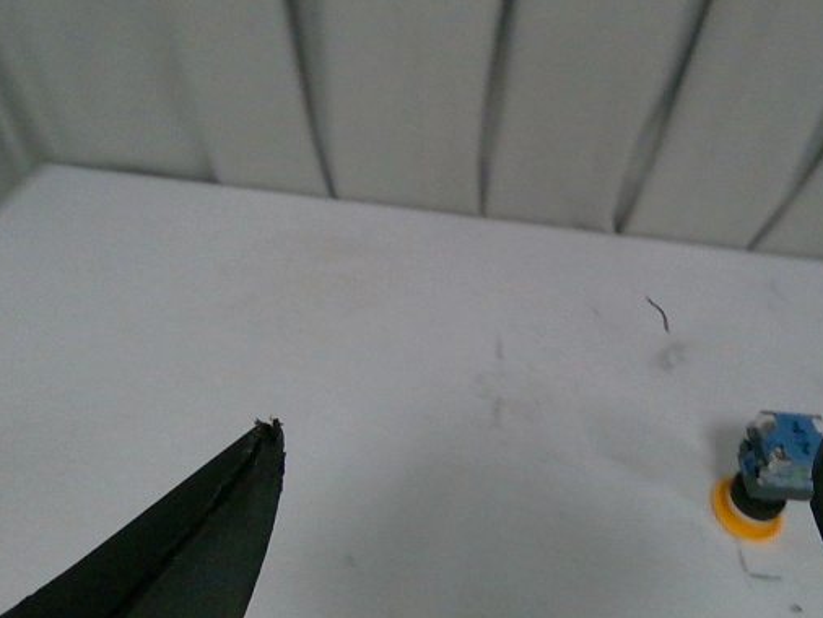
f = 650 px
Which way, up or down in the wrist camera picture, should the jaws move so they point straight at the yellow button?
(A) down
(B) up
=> (A)
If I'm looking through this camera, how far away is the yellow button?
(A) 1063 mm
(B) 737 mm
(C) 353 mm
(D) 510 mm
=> (C)
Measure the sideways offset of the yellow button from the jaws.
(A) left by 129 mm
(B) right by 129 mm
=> (B)
